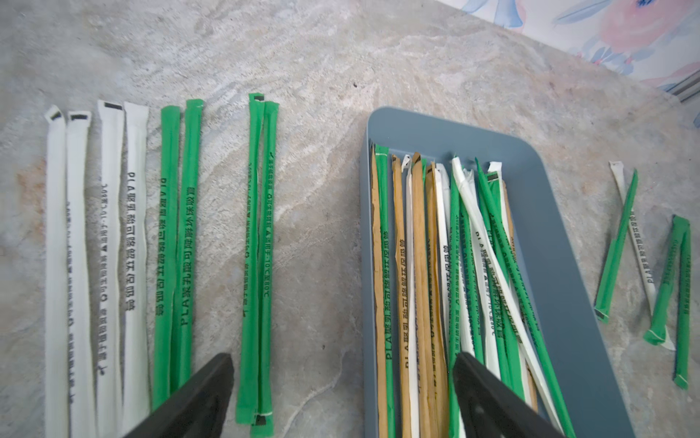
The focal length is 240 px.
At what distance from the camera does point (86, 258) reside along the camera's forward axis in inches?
6.03

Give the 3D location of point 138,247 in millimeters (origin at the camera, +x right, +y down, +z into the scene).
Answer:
(-138, 16, 164)

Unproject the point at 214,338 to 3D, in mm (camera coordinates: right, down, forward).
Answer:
(-84, 70, 158)

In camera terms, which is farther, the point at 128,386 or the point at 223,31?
the point at 223,31

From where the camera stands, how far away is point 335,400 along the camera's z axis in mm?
163

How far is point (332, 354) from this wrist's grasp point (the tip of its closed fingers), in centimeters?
8.6

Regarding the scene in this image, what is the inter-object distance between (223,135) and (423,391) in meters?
0.241

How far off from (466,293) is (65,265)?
28.0 centimetres

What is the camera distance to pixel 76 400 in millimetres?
129

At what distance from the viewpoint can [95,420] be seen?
5.06 inches

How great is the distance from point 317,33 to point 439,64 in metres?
0.166

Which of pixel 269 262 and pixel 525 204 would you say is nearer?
pixel 269 262

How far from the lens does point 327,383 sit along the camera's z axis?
6.50 inches

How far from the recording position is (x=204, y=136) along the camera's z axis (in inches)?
8.10

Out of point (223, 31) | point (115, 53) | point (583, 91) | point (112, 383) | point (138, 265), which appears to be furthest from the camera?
point (583, 91)

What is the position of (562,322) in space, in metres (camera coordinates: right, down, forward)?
(0.184, 0.080, 0.208)

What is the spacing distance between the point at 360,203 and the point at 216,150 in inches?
5.00

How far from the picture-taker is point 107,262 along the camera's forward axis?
156 mm

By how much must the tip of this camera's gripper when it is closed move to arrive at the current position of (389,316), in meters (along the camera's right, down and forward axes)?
(0.032, 0.015, 0.087)

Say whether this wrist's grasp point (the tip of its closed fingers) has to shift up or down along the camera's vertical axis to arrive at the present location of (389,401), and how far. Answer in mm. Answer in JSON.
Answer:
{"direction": "down", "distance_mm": 60}

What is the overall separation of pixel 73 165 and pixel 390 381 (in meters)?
0.257

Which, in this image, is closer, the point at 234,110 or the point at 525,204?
the point at 234,110

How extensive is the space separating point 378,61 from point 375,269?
244 millimetres

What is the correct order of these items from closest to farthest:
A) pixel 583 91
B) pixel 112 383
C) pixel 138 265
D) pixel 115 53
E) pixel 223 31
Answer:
1. pixel 112 383
2. pixel 138 265
3. pixel 115 53
4. pixel 223 31
5. pixel 583 91

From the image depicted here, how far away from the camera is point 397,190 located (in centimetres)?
22.2

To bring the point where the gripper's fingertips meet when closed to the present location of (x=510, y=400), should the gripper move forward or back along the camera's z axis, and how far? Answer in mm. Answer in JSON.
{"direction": "back", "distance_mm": 27}

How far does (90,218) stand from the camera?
16.4cm
